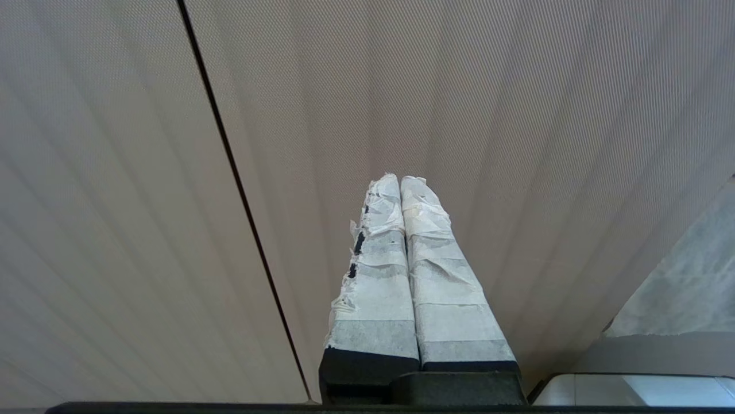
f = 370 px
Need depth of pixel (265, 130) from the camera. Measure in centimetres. Its depth is about 26.5 cm.
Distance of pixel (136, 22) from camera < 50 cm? Yes
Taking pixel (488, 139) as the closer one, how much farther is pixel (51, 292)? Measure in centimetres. It's 13.6 cm farther away.
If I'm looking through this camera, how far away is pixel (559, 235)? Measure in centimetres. About 34.7 cm.
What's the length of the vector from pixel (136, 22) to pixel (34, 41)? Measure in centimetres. They're about 6.5 cm apart.
